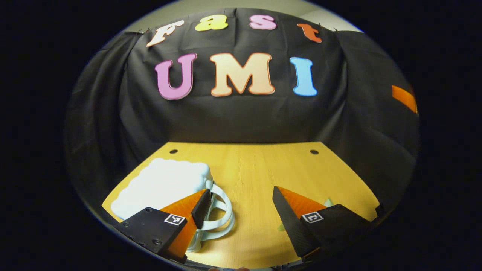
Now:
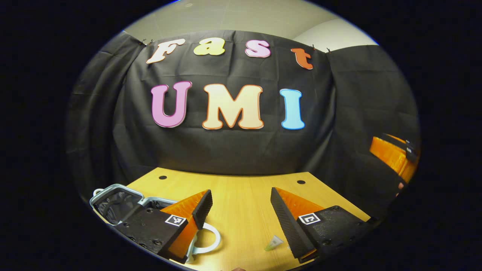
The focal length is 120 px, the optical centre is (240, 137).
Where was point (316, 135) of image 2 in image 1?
[328, 104]
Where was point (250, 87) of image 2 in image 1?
[259, 55]
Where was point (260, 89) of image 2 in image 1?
[268, 56]
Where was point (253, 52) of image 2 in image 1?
[258, 25]
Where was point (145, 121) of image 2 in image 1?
[151, 98]
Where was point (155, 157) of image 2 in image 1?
[165, 132]
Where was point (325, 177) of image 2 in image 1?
[335, 149]
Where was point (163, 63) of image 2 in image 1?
[165, 42]
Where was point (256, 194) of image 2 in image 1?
[269, 163]
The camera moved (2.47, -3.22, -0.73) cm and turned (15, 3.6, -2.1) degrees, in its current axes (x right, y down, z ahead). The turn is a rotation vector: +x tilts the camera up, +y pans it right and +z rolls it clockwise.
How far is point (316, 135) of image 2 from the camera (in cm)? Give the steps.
Same point in image 1: (328, 104)
Lens distortion: too large to triangulate
Depth ≈ 65.2 cm
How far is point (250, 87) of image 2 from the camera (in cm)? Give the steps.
Same point in image 1: (259, 55)
Lens distortion: too large to triangulate
Depth ≈ 59.4 cm
